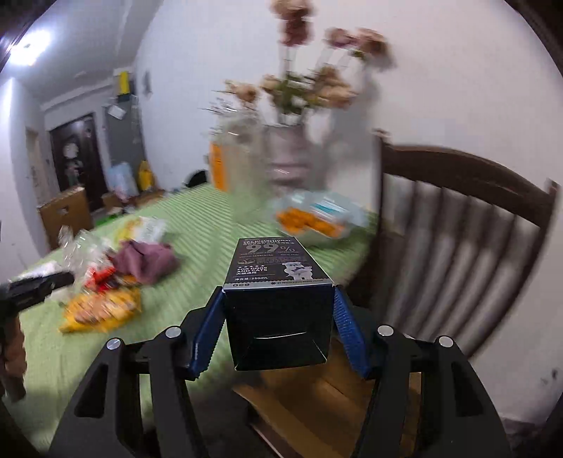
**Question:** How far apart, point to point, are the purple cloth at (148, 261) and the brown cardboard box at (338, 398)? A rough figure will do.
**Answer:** 52 centimetres.

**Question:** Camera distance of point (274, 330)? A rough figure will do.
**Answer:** 11 centimetres.

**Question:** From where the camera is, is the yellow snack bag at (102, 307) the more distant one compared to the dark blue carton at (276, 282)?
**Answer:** Yes.

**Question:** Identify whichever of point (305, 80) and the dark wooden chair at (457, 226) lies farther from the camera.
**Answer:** Point (305, 80).

